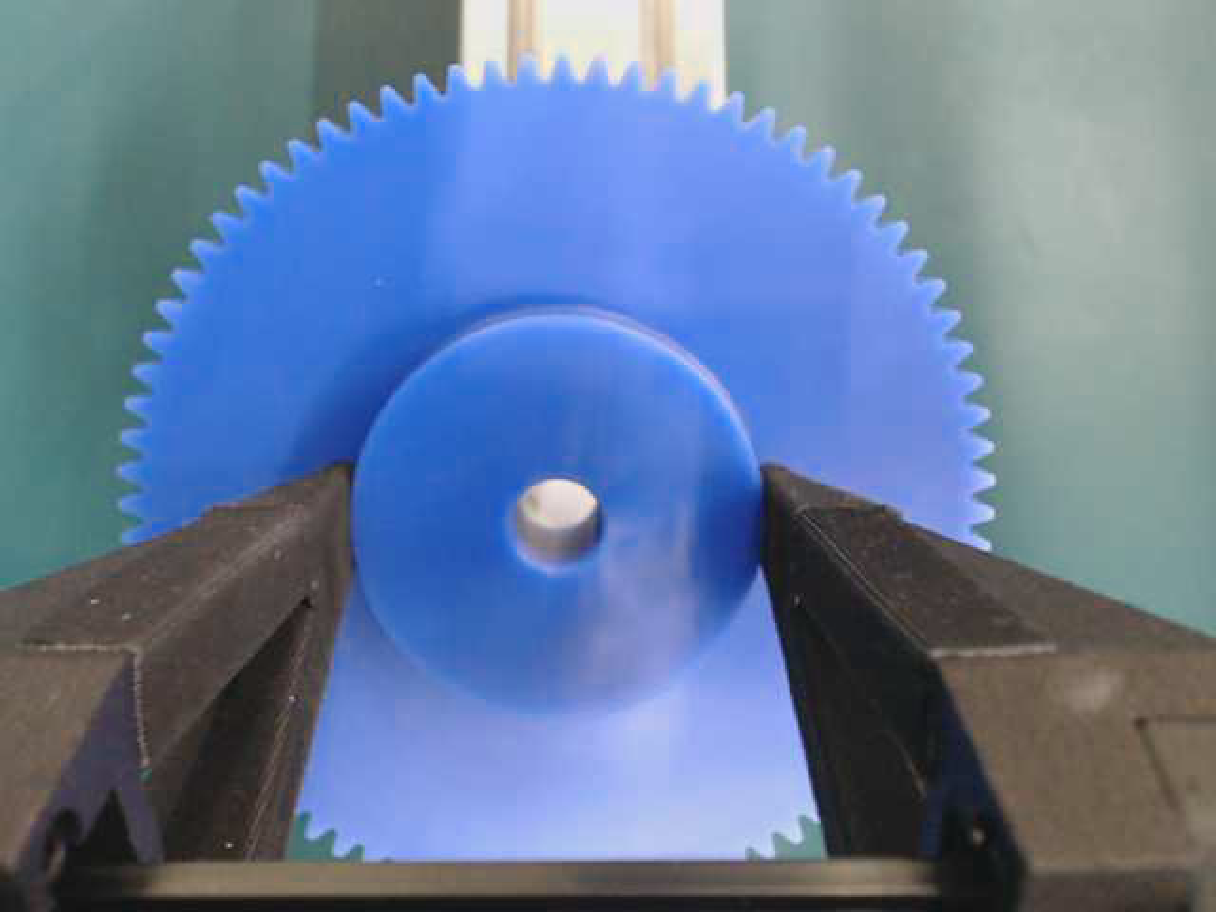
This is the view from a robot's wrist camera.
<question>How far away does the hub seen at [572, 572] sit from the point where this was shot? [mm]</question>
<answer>158 mm</answer>
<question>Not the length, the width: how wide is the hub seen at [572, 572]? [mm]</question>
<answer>52 mm</answer>
